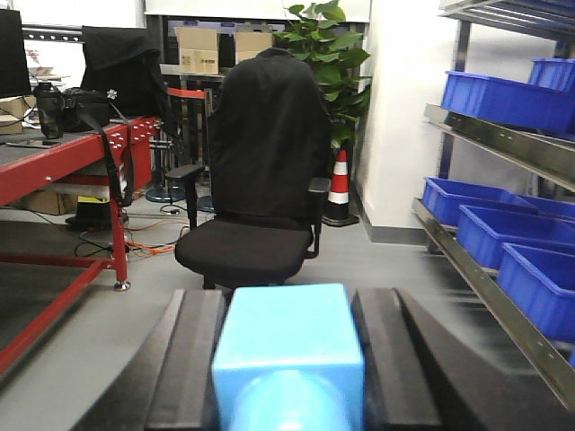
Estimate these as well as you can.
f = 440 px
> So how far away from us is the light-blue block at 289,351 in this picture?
About 0.08 metres
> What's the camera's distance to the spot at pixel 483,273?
About 1.69 metres
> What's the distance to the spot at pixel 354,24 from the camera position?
About 3.19 metres
